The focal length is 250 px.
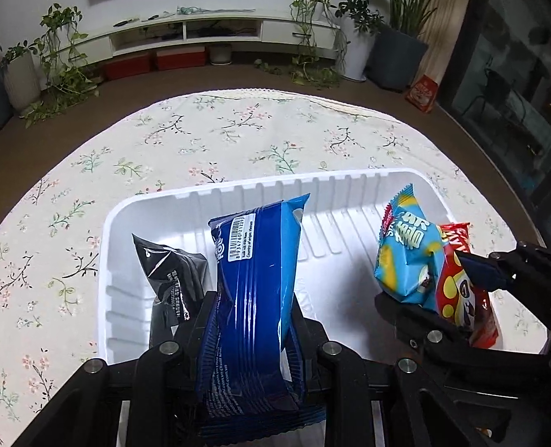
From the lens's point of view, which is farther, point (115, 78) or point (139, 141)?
point (115, 78)

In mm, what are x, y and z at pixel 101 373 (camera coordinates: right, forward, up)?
(-52, 54, -46)

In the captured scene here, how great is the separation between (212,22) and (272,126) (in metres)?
1.71

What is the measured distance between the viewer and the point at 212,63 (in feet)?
5.11

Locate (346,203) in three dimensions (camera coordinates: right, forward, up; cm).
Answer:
(6.3, 21.9, 1.8)

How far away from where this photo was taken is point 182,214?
0.18 meters

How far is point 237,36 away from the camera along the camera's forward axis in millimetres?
1376

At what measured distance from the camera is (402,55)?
62.07 inches

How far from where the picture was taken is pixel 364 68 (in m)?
1.79

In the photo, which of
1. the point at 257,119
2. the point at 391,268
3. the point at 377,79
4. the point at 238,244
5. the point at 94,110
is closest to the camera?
the point at 238,244

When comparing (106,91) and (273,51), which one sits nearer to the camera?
(106,91)

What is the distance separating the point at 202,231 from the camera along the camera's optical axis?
19.1 cm

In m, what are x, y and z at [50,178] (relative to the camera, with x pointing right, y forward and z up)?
(-0.256, 0.204, 0.058)

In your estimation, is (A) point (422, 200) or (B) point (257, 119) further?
(B) point (257, 119)

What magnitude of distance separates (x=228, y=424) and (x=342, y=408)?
0.06 m

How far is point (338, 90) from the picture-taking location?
5.352 feet

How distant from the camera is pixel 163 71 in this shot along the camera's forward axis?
1.46 meters

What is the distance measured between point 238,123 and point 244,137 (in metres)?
0.03

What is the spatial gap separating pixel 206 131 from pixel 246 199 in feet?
0.42

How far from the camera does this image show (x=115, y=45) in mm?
1119

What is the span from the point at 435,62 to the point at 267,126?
260.4 cm

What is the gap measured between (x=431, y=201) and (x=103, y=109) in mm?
1607

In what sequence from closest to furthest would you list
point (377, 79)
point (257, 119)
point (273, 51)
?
point (257, 119)
point (273, 51)
point (377, 79)
